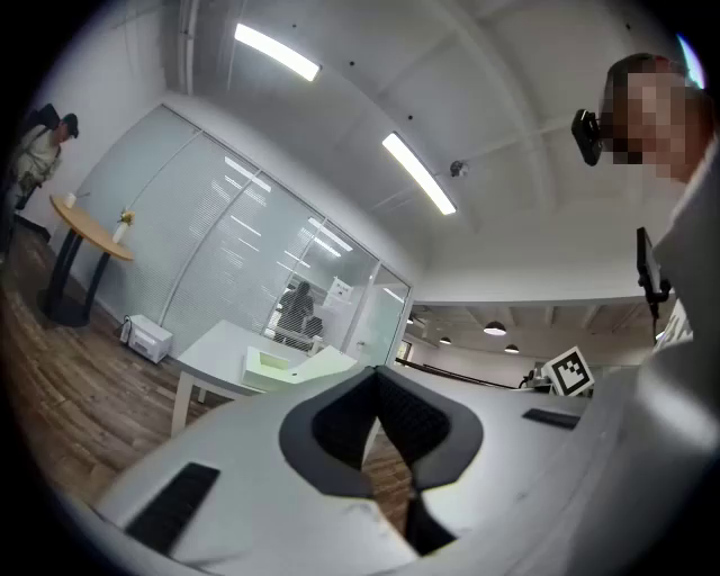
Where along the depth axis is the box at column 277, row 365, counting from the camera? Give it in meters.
Around 0.77m.
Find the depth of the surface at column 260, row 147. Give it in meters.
Around 1.65m.
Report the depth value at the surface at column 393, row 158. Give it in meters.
Around 2.23m.
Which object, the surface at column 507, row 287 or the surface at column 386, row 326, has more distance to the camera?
The surface at column 386, row 326.
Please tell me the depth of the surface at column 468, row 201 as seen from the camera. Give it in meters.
Around 2.45m.
